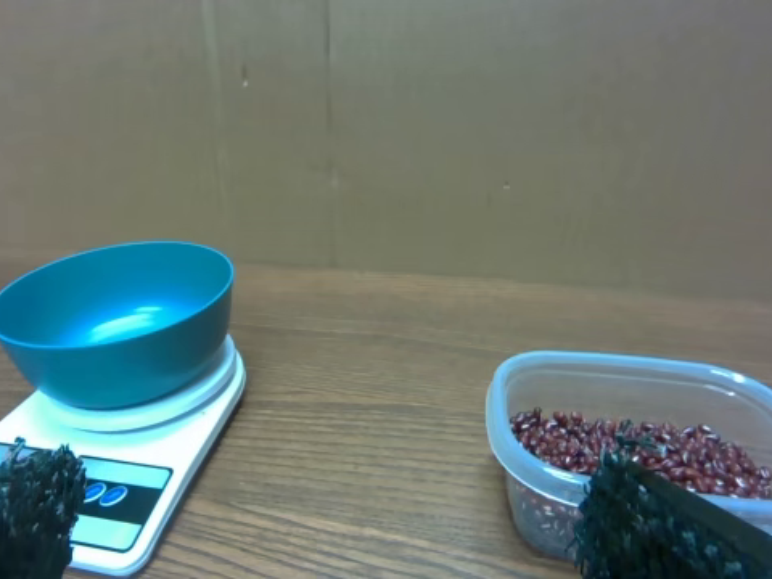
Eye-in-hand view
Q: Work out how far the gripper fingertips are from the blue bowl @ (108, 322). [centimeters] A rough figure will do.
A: Approximately 40 cm.
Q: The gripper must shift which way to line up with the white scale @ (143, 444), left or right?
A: Left, that's it.
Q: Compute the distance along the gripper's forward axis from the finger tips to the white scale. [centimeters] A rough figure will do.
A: Something like 19 cm.
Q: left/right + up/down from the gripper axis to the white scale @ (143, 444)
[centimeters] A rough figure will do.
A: The gripper should go 13 cm left and 16 cm down.
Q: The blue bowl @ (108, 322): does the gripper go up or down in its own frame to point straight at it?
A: In the tool frame, the vertical direction toward the blue bowl @ (108, 322) is down.
